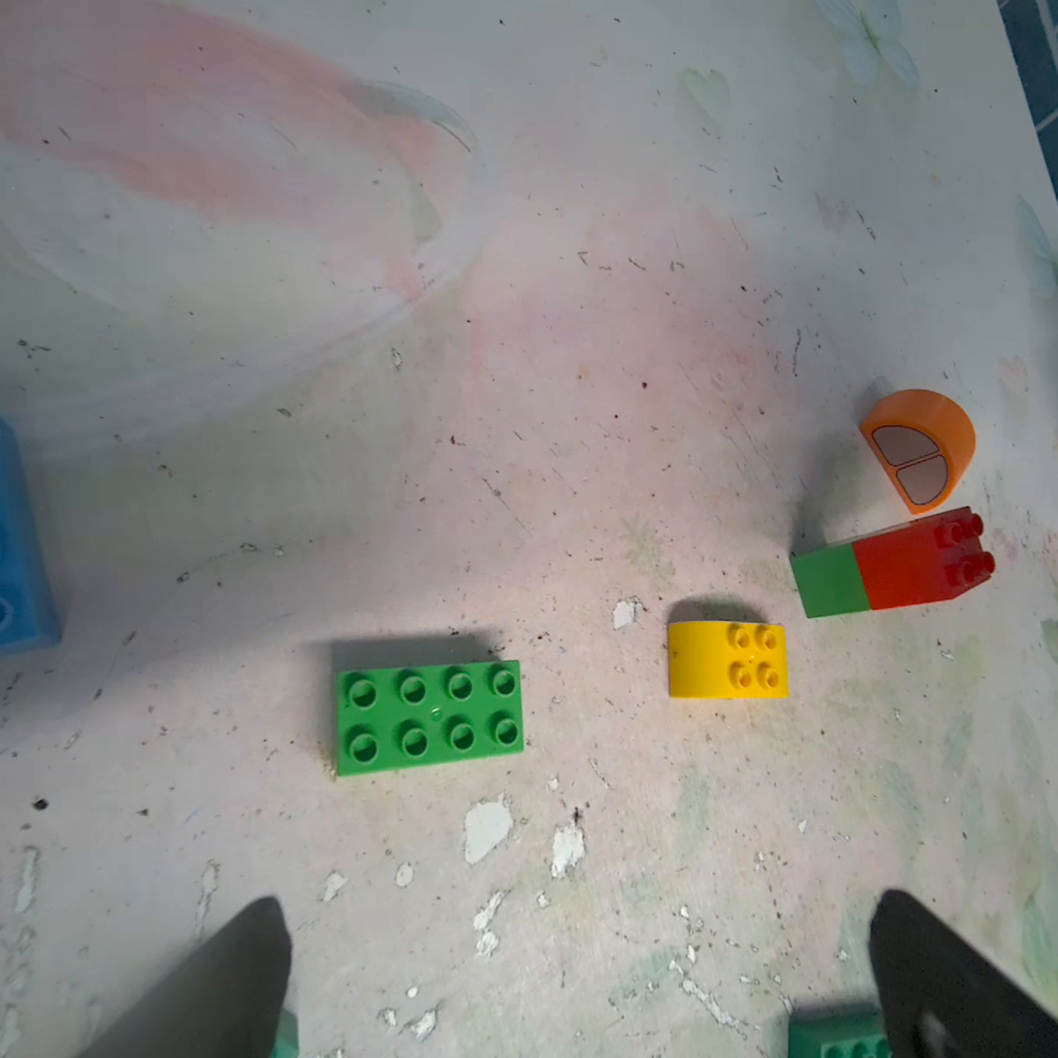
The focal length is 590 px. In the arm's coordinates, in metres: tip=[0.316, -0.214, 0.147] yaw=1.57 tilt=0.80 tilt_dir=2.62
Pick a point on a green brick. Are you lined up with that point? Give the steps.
Green brick: at (435, 714)
Spot straight below the gripper: (406, 788)
Offset right in the image ~ 0.004 m
Offset up in the image ~ 0.025 m
Image right, in the arm's axes = (cos(yaw), sin(yaw)) = (cos(1.57), sin(1.57)) = (0.001, 1.000)
Image up, in the arm's axes = (-sin(yaw), cos(yaw)) = (-1.000, 0.001)
Move = offset right * image right + offset up * image up = 0.004 * (0.001, 1.000) + 0.025 * (-1.000, 0.001) = (-0.025, 0.004) m
New position = tip + move = (0.316, -0.214) + (-0.025, 0.004) = (0.291, -0.210) m
Distance to move = sqrt((-0.025)**2 + 0.004**2) = 0.025 m
Lined up (within 0.02 m)? 0.025 >= 0.02, so no
